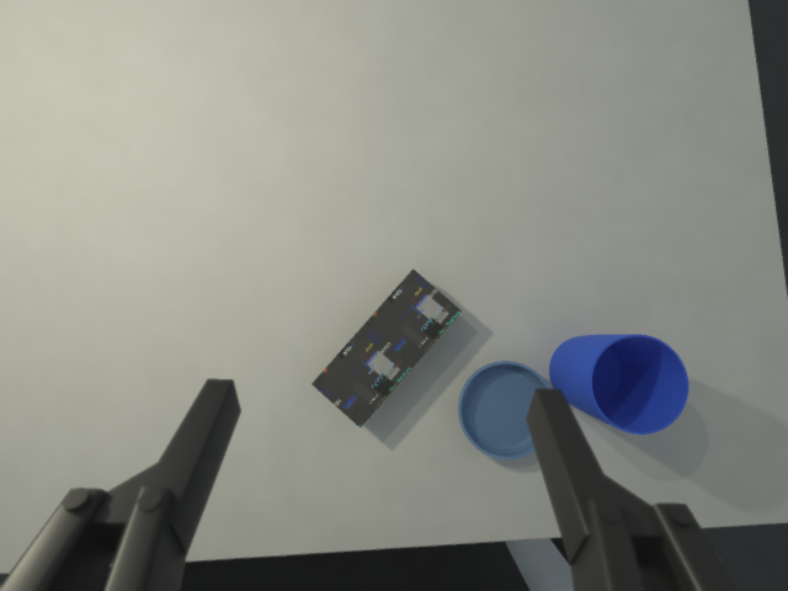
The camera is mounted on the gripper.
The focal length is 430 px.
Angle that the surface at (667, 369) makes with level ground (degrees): 90
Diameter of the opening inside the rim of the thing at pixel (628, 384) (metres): 0.083
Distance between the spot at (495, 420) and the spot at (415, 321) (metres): 0.145
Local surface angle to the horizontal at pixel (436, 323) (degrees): 0
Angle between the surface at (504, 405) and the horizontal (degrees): 0
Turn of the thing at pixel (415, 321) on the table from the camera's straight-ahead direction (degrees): 43
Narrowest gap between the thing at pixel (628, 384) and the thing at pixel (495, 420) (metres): 0.008
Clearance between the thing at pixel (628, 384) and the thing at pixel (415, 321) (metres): 0.116
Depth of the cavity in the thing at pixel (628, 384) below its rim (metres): 0.106
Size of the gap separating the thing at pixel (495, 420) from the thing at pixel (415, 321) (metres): 0.055
